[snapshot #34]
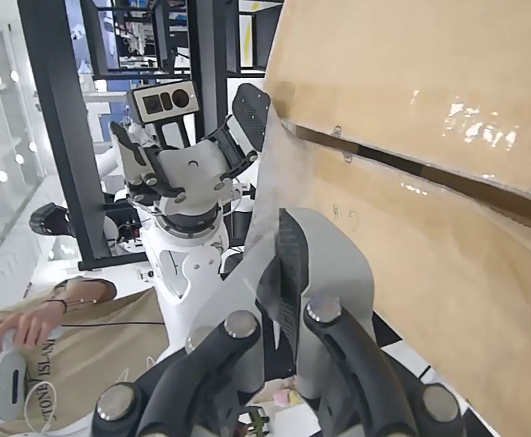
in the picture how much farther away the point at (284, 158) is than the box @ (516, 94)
7.3 inches.
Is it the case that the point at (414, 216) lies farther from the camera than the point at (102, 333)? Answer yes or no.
No.
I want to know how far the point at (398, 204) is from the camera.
7.2 inches.
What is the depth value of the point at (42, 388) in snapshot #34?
29.8 inches.
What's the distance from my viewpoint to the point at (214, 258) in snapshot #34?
16.7 inches.
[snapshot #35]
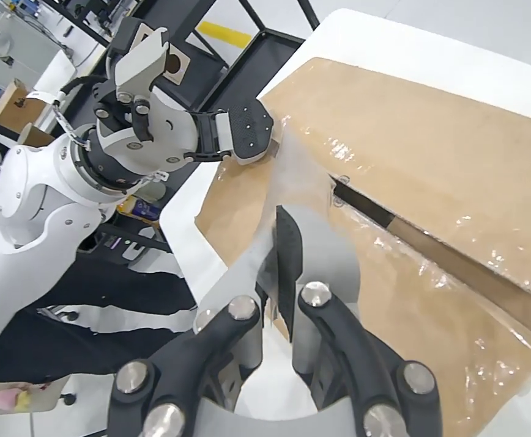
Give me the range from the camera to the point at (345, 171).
9.1 inches.
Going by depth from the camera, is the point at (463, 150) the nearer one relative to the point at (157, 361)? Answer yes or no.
No.
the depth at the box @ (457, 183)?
7.3 inches.
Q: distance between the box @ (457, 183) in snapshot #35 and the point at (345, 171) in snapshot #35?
3.2 inches.
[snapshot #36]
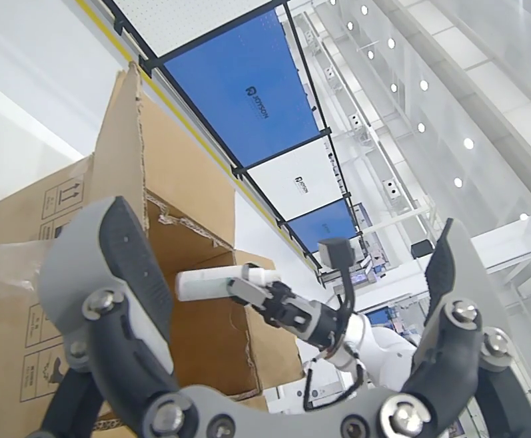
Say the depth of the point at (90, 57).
70.5 inches.
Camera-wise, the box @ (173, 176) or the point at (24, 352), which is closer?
The point at (24, 352).
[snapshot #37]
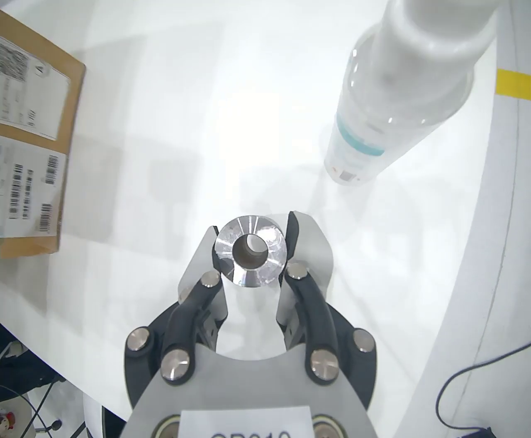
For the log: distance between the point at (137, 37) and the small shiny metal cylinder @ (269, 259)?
10.8 inches.
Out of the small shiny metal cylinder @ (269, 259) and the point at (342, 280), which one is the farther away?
The point at (342, 280).
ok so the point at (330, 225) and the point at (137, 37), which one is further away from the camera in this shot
The point at (137, 37).
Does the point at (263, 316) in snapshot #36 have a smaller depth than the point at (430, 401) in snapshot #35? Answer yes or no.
No.
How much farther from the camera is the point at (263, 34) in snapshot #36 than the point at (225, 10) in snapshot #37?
85.8 inches.
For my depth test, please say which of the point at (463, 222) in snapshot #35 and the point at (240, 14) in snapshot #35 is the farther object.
The point at (240, 14) in snapshot #35.
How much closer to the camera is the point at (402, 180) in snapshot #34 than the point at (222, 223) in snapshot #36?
14.5 inches.
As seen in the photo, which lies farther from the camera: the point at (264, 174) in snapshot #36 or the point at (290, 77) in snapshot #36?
The point at (264, 174) in snapshot #36.
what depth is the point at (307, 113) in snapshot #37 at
6.3 inches.
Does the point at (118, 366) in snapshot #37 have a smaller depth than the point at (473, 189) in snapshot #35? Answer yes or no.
No.
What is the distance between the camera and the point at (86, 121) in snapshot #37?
8.7 inches.
